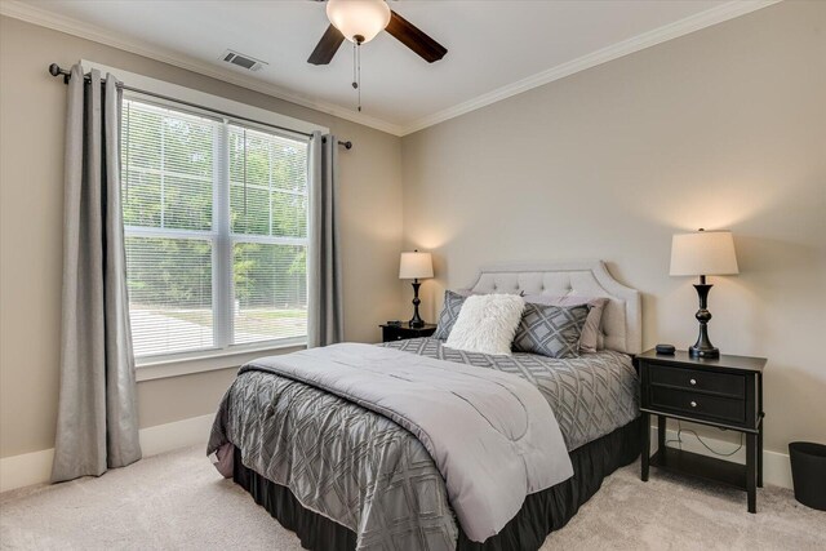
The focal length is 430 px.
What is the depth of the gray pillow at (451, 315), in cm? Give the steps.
Endpoints: (456, 292), (440, 340)
Real span: about 39.1 cm
Apparent span = sqrt((456 - 440)^2 + (340 - 292)^2) = 51 px
Depth = focal length * real span / apparent span = 430 * 39.1 / 51 = 329.7 cm
